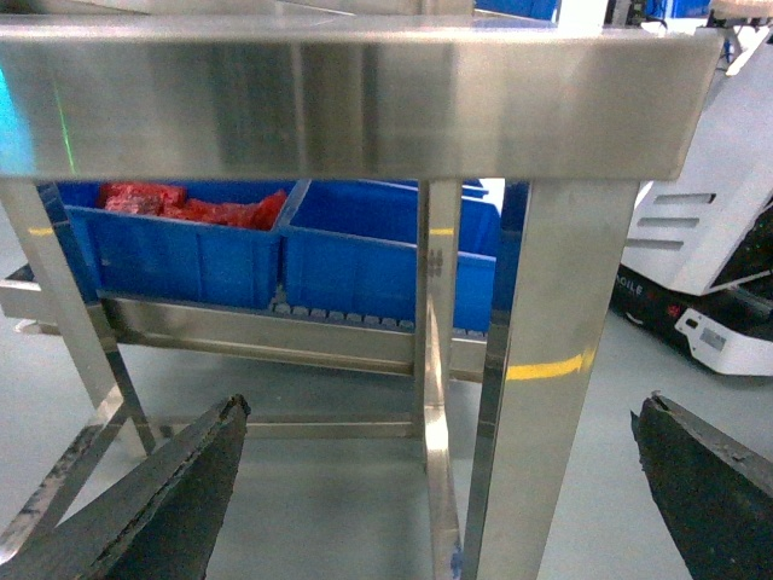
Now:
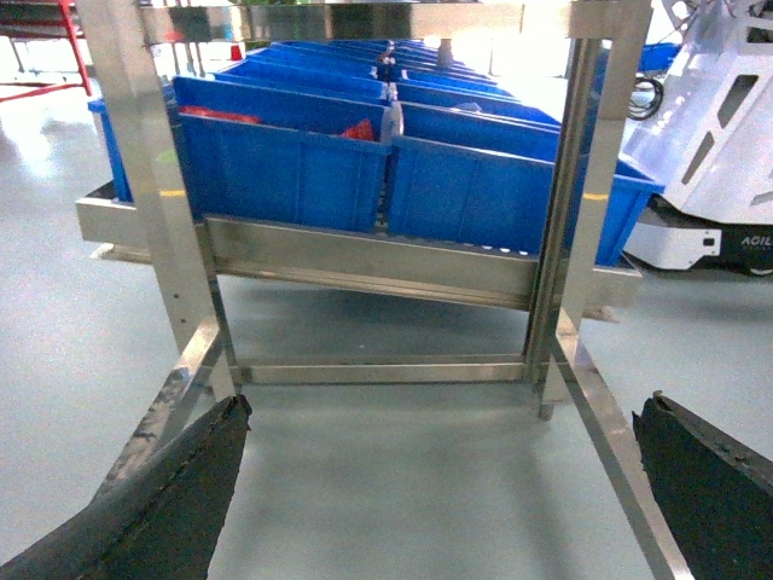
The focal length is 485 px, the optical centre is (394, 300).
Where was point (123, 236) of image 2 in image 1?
[37, 312]
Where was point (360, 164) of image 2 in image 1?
[252, 251]
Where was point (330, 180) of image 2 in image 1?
[227, 263]
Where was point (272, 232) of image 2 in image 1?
[174, 310]
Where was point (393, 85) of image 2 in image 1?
hidden
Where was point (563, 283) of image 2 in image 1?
[424, 364]
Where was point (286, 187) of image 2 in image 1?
[189, 269]
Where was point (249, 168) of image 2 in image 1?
[153, 253]
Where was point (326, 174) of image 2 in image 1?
[223, 259]
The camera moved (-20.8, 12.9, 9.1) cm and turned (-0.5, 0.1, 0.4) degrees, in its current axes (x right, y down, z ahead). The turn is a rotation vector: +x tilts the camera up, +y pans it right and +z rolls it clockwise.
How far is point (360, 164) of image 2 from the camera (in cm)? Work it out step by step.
In image 1: (252, 251)
Lens distortion: small
Corrected for the turn = (252, 251) rotated by (0.5, -0.1, -0.4) degrees = (251, 248)
Disparity in x = 251 − 360 = -109 px
Pixels from centre = 251 − 394 = -143 px
Depth = (focal length × move right − pixels from centre × move ahead) / disparity = (485 × (-20.8) − (-143) × 9.1) / (-109) = (-10088 − (-1301.3)) / (-109) = -8786.7 / (-109) = 80.6 cm
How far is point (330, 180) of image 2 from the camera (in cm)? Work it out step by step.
In image 1: (227, 263)
Lens distortion: small
Corrected for the turn = (227, 263) rotated by (0.5, -0.1, -0.4) degrees = (226, 260)
Disparity in x = 226 − 330 = -104 px
Pixels from centre = 226 − 394 = -168 px
Depth = (focal length × move right − pixels from centre × move ahead) / disparity = (485 × (-20.8) − (-168) × 9.1) / (-104) = (-10088 − (-1528.8)) / (-104) = -8559.2 / (-104) = 82.3 cm
